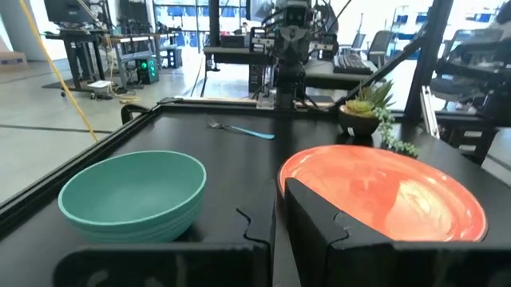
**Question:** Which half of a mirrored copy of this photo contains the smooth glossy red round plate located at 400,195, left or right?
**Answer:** Left

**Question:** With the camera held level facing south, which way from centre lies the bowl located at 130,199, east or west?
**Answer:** East

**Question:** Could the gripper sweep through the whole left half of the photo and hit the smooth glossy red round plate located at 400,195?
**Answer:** No

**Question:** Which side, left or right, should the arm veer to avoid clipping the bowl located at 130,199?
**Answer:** Right

